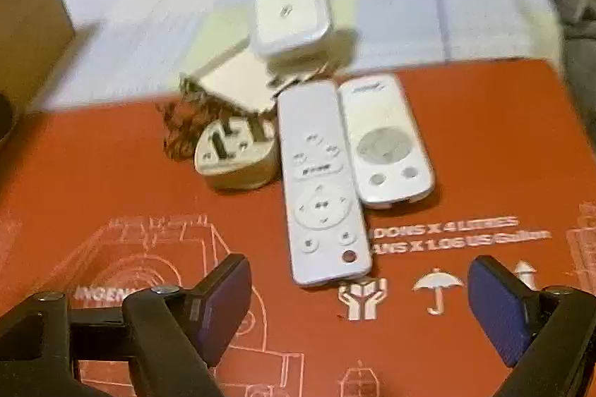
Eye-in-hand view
Question: With the gripper opened to 3 in, will the white Midea remote @ 323,209 fit between the fingers? (yes/no)
Answer: yes

